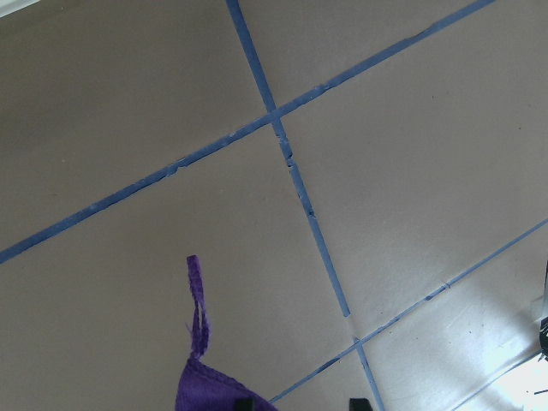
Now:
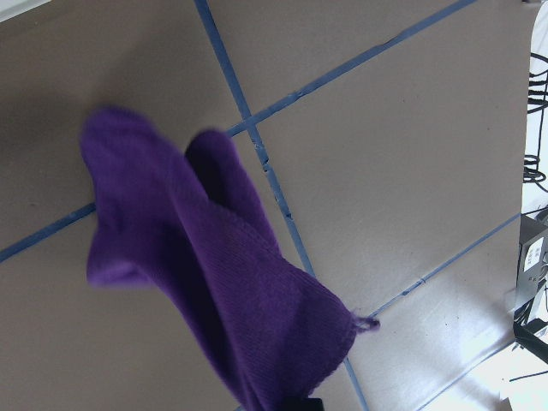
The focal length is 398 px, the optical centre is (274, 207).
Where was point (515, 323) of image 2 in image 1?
[540, 333]
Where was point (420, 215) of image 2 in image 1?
[447, 217]
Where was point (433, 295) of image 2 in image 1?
[458, 301]
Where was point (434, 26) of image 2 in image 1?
[466, 20]
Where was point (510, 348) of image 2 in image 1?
[536, 360]
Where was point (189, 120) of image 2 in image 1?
[213, 111]
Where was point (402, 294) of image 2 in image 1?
[426, 299]
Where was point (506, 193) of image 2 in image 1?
[536, 197]
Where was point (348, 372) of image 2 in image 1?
[368, 379]
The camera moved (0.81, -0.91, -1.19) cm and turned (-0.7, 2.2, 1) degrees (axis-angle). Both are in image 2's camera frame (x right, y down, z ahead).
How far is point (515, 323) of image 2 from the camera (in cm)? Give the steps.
Match in image 1: (540, 333)
Lens distortion: small
Without the rotation = (540, 333) rotated by (0.7, -2.2, -1) degrees = (520, 320)
Disparity in x = 520 − 515 = 5 px, too small to triangulate
Depth ≈ 92.9 cm
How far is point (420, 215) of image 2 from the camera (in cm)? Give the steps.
Match in image 1: (447, 217)
Lens distortion: small
Without the rotation = (447, 217) rotated by (0.7, -2.2, -1) degrees = (429, 209)
Disparity in x = 429 − 420 = 9 px, too small to triangulate
Depth ≈ 58.6 cm
